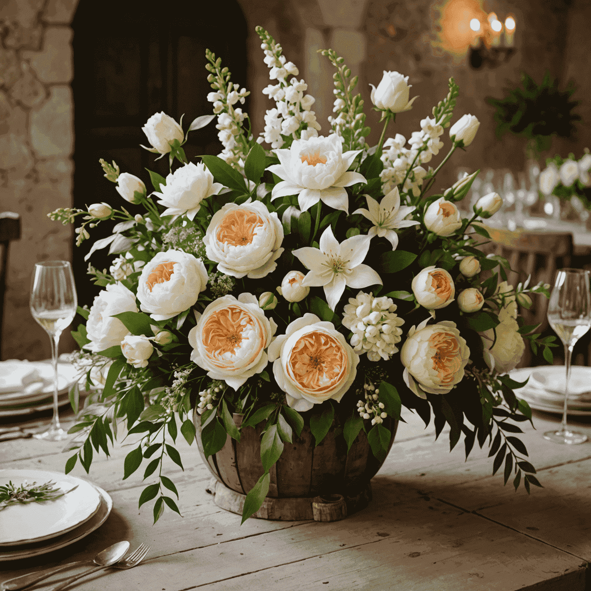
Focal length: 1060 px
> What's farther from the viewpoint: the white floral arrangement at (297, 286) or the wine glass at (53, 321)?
the wine glass
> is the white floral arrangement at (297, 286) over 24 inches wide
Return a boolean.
false
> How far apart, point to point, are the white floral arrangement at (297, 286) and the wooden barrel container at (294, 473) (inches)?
roughly 8.3 inches
